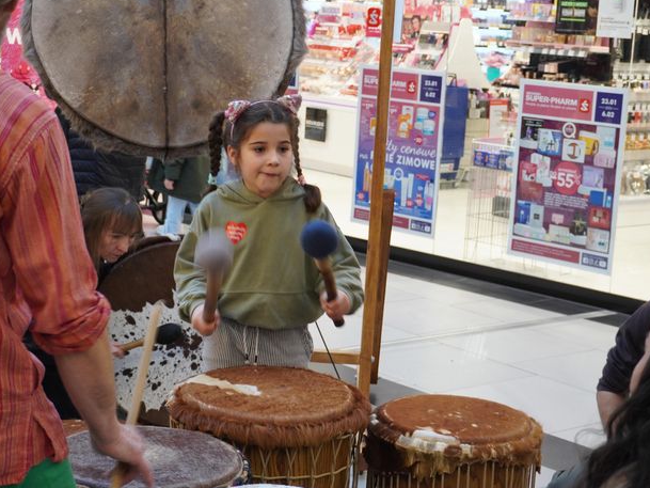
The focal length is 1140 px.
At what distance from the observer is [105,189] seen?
3.52 m

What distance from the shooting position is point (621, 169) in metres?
6.26

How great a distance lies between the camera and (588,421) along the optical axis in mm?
4523

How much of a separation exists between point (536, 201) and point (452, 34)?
128 centimetres

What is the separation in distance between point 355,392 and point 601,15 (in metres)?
4.32

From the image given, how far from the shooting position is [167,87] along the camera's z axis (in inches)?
103

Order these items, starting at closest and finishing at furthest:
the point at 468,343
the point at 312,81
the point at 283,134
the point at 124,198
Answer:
1. the point at 283,134
2. the point at 124,198
3. the point at 468,343
4. the point at 312,81

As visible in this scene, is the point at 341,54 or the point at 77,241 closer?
the point at 77,241

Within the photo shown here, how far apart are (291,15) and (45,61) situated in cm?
55

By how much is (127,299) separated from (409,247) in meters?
4.26

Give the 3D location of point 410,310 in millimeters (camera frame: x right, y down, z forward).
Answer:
(474, 367, 6326)

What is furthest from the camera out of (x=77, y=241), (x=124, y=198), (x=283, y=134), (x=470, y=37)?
(x=470, y=37)

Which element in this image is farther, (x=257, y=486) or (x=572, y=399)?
(x=572, y=399)

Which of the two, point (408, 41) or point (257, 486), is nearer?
point (257, 486)

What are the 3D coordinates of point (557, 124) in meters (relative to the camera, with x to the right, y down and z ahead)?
(1.32, -0.68, 6.47)

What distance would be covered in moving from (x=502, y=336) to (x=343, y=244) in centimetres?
300

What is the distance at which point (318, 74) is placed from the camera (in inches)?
341

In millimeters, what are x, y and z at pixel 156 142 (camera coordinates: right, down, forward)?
(-383, -231, 2594)

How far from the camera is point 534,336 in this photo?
5.83 m

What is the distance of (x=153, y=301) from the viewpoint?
3.56 m

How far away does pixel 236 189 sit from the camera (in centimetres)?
299

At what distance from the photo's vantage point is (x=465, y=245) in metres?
7.32

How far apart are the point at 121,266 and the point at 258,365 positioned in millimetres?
857
